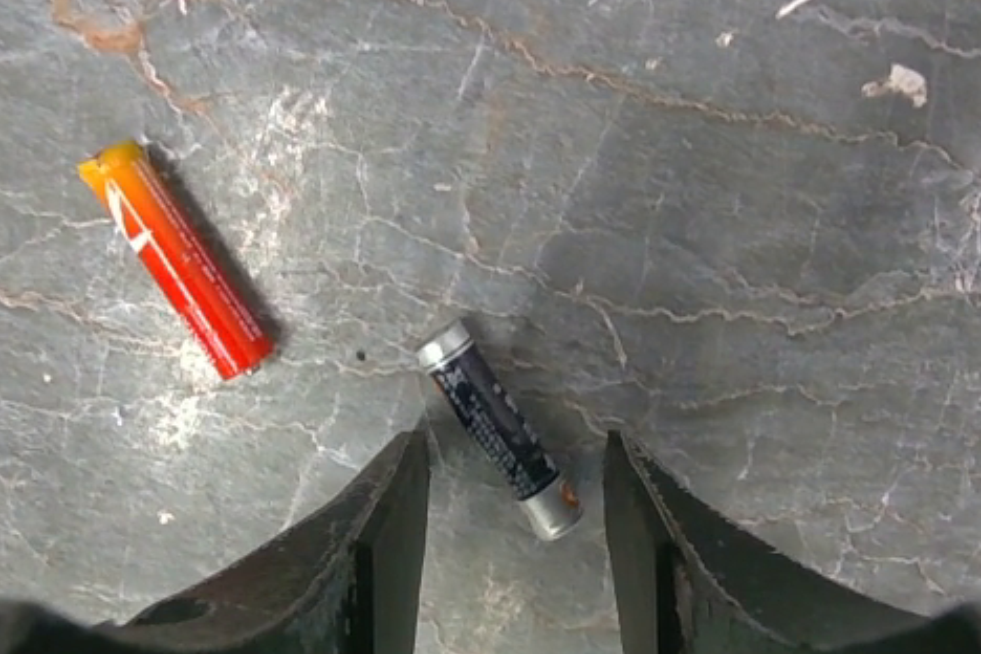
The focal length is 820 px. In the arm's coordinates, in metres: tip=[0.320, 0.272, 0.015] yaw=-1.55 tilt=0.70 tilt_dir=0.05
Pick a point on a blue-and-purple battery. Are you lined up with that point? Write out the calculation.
Blue-and-purple battery: at (451, 359)
Where the gripper would land if lowered vertically: (512, 451)
Gap right in the image: about -0.011 m
Gap up in the image: about 0.018 m
Image right, in the arm's axes = (cos(yaw), sin(yaw)) = (cos(-1.55), sin(-1.55)) = (0.021, -1.000)
Image up, in the arm's axes = (-sin(yaw), cos(yaw)) = (1.000, 0.021)
Move = gap right * image right + gap up * image up = -0.011 * (0.021, -1.000) + 0.018 * (1.000, 0.021) = (0.018, 0.011) m
Goal = tip + move = (0.320, 0.272) + (0.018, 0.011) = (0.338, 0.283) m
Distance to move = sqrt(0.018^2 + 0.011^2) = 0.021 m
Lined up (within 0.02 m)? 0.021 >= 0.02, so no
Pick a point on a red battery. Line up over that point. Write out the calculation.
Red battery: at (120, 172)
Where the gripper would land if lowered vertically: (512, 451)
Gap right in the image: about -0.064 m
Gap up in the image: about 0.050 m
Image right, in the arm's axes = (cos(yaw), sin(yaw)) = (cos(-1.55), sin(-1.55)) = (0.021, -1.000)
Image up, in the arm's axes = (-sin(yaw), cos(yaw)) = (1.000, 0.021)
Move = gap right * image right + gap up * image up = -0.064 * (0.021, -1.000) + 0.050 * (1.000, 0.021) = (0.049, 0.065) m
Goal = tip + move = (0.320, 0.272) + (0.049, 0.065) = (0.369, 0.337) m
Distance to move = sqrt(0.049^2 + 0.065^2) = 0.081 m
Already lined up (within 0.02 m)? 0.081 >= 0.02, so no
